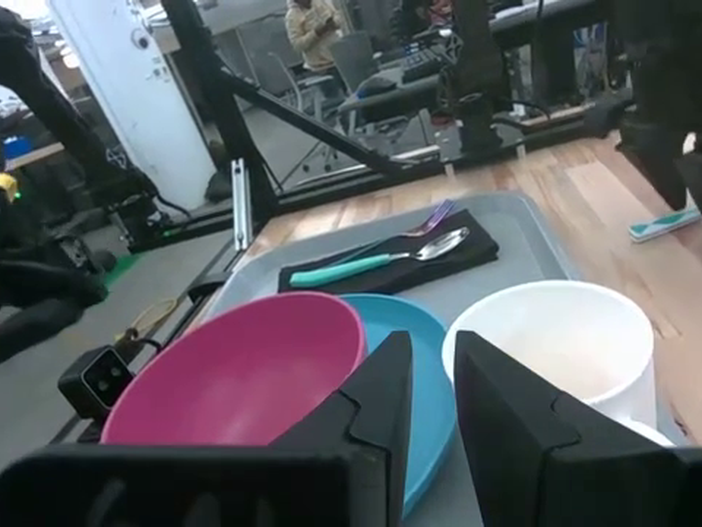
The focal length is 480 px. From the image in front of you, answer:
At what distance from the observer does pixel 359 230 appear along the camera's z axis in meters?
0.58

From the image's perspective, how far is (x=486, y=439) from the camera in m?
0.08

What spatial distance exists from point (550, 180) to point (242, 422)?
46.4cm

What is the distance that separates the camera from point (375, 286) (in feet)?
1.52

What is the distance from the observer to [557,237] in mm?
455

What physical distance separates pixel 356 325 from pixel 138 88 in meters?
3.83

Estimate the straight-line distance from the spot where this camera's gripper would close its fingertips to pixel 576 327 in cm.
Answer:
15.2

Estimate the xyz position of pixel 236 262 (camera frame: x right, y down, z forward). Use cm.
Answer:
(-16.1, -0.1, 68.3)

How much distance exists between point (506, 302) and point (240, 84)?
613mm

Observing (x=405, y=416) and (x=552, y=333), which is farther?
(x=552, y=333)

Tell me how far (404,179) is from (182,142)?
3.35m

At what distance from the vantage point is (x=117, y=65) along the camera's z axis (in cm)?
347.6

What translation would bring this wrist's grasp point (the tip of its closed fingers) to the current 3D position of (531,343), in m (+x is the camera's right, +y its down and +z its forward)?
(0.074, 0.022, 0.128)

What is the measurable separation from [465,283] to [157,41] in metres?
3.76

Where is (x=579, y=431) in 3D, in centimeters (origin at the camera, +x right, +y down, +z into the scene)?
(3.0, 2.2, 6.0)

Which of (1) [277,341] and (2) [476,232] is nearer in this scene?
(1) [277,341]

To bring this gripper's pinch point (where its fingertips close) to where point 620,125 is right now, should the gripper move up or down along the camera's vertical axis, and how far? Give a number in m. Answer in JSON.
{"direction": "up", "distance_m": 0.140}

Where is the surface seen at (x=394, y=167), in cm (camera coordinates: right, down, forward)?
(6.9, -15.1, 74.4)

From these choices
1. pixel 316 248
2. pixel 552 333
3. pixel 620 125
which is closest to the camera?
pixel 552 333

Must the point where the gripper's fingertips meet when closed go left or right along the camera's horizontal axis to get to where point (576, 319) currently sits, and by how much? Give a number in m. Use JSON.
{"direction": "right", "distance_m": 0.093}

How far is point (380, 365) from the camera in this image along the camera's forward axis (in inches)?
3.31

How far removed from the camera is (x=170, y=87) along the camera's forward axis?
11.724 feet

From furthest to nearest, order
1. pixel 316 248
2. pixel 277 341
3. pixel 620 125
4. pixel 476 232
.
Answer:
pixel 316 248 > pixel 476 232 > pixel 620 125 > pixel 277 341

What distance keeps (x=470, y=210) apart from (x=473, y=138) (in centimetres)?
21.4

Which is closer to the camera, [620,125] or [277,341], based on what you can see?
[277,341]

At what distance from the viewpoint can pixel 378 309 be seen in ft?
1.29

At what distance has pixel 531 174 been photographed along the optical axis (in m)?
0.61
